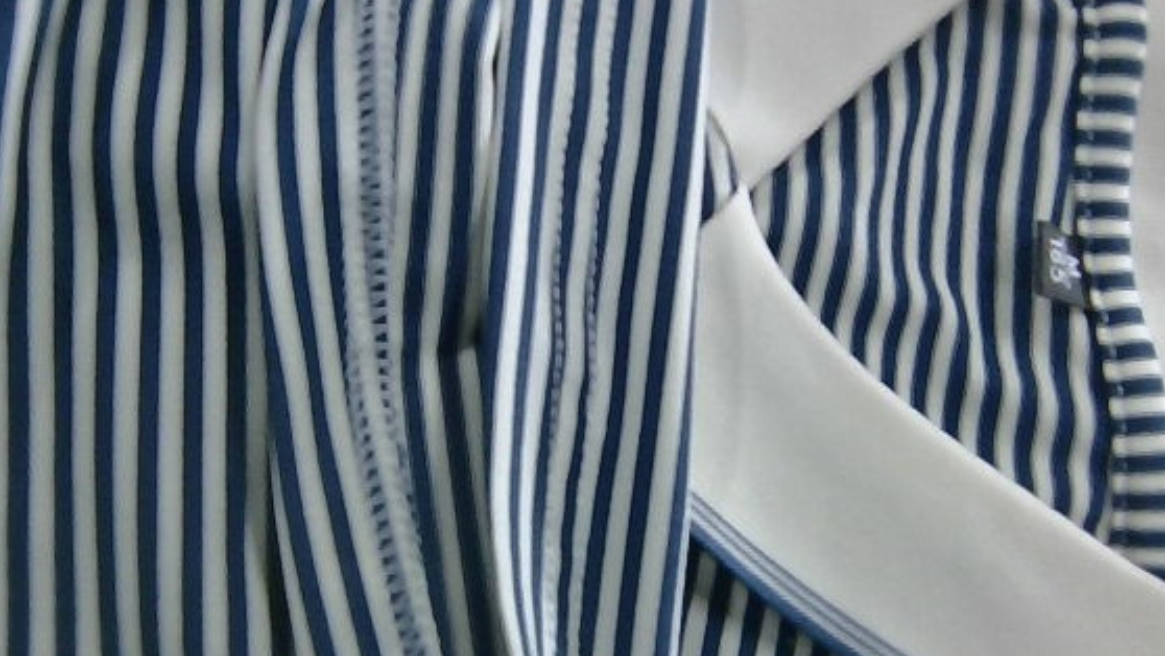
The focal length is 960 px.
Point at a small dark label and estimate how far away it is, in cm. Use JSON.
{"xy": [1057, 272], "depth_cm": 17.7}
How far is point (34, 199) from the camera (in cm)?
14.3
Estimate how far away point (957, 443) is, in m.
0.168
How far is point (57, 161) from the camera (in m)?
0.144
